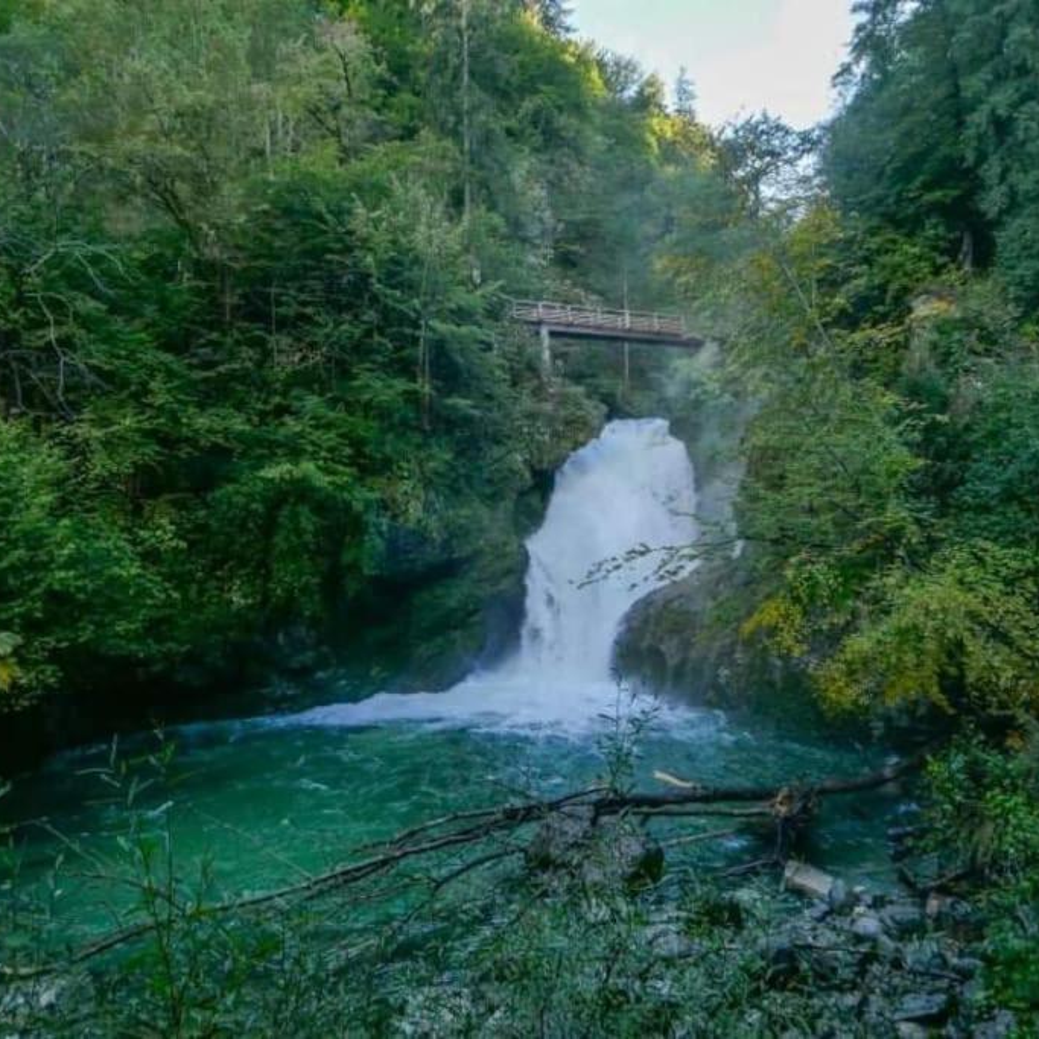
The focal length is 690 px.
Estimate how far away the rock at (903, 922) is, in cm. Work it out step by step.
Endpoints: (882, 921), (926, 921)
True size ≈ 30.3 cm
Apparent size = 926 - 882 = 44 px
Depth = focal length * true size / apparent size = 690 * 30.3 / 44 = 475.2 cm
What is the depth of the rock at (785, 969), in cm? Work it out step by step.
Endpoints: (783, 944), (783, 989)
True size ≈ 24.0 cm
Apparent size = 989 - 944 = 45 px
Depth = focal length * true size / apparent size = 690 * 24.0 / 45 = 368.0 cm
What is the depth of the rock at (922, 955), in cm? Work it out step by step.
Endpoints: (904, 957), (944, 957)
True size ≈ 21.4 cm
Apparent size = 944 - 904 = 40 px
Depth = focal length * true size / apparent size = 690 * 21.4 / 40 = 369.1 cm
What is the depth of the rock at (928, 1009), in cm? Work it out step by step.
Endpoints: (895, 1011), (954, 1004)
True size ≈ 28.6 cm
Apparent size = sqrt((954 - 895)^2 + (1011 - 1004)^2) = 59 px
Depth = focal length * true size / apparent size = 690 * 28.6 / 59 = 334.5 cm
